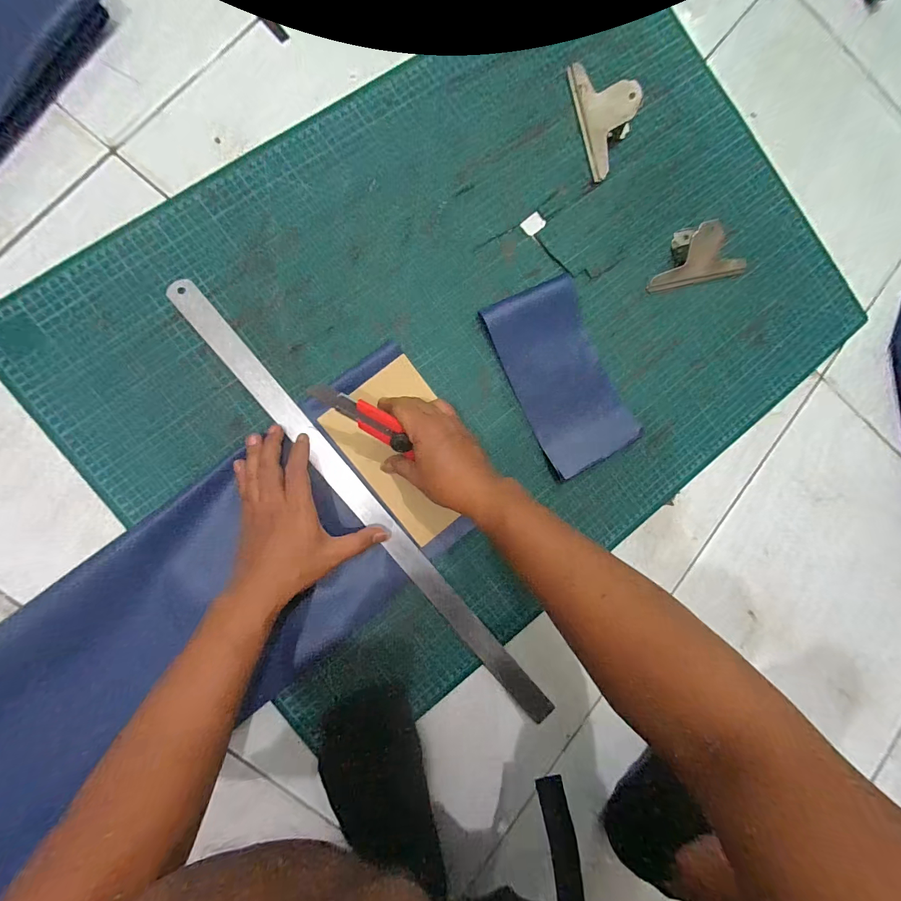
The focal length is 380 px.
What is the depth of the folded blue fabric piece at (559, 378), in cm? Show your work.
Opposite edges: (520, 293), (598, 463)
Real size ≈ 22.5 cm
Apparent size = sqrt((598 - 520)^2 + (463 - 293)^2) = 187 px
Distance = focal length * real size / apparent size = 380 * 22.5 / 187 = 45.7 cm
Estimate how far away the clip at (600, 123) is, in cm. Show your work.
Opposite edges: (573, 63), (602, 182)
Real size ≈ 14.6 cm
Apparent size = sqrt((602 - 573)^2 + (182 - 63)^2) = 122 px
Distance = focal length * real size / apparent size = 380 * 14.6 / 122 = 45.5 cm
